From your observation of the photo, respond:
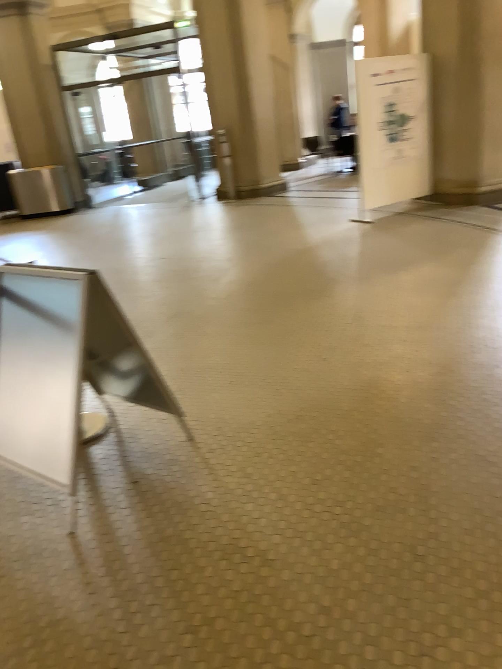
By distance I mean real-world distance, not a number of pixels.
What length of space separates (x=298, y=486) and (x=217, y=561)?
51 centimetres

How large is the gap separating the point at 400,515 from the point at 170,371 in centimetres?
191

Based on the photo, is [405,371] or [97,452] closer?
[97,452]

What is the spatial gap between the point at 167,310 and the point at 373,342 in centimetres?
186

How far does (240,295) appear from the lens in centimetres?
489

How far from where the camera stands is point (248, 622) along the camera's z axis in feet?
5.75

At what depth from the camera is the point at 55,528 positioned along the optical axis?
2.30 metres

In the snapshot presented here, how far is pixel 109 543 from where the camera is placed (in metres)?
2.17

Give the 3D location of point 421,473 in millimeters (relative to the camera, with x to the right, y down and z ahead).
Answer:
(718, 597, 2348)

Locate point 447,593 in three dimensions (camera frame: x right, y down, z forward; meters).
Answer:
(0.62, 0.83, 1.77)

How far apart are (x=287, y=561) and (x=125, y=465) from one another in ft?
3.33

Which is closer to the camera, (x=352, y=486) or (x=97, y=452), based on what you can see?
(x=352, y=486)

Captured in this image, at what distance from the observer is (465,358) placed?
3309 millimetres

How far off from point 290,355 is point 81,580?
1.97m

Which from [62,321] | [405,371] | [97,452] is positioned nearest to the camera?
[62,321]

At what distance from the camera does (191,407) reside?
3117 mm

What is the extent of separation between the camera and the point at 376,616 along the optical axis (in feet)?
5.65

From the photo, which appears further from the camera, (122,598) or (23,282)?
(23,282)

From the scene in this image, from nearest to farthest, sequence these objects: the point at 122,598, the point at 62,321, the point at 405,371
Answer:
1. the point at 122,598
2. the point at 62,321
3. the point at 405,371

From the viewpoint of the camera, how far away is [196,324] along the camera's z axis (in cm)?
434

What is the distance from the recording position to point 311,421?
112 inches

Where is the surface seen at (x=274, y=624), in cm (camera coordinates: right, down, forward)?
(7, 92, 173)

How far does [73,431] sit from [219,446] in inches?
29.7
